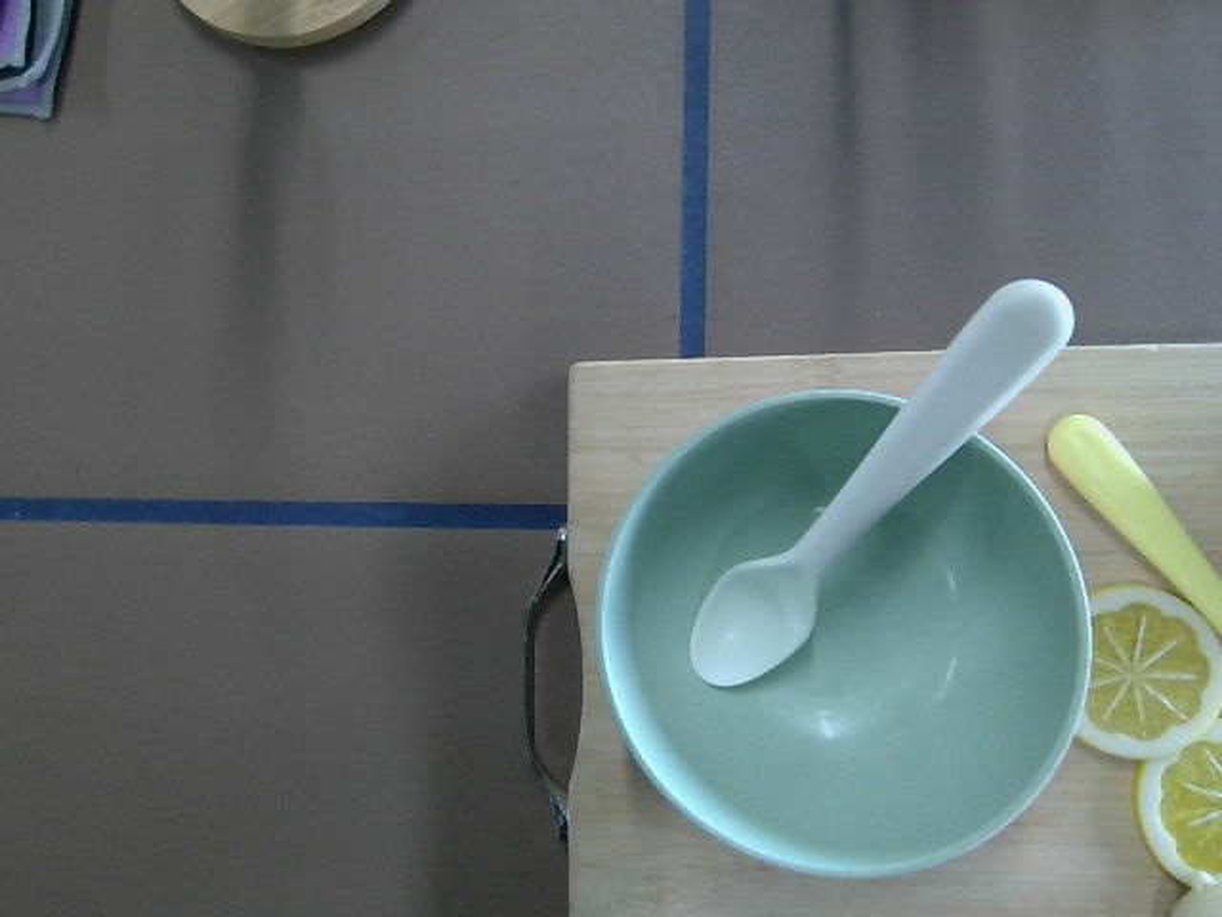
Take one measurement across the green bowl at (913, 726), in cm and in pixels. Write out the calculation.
Actual span ≈ 13.3 cm
Opposite edges: (844, 392), (844, 875)
Apparent span = 875 − 392 = 483 px
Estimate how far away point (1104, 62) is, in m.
0.34
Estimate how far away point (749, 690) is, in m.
0.30
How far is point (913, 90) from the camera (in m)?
0.34
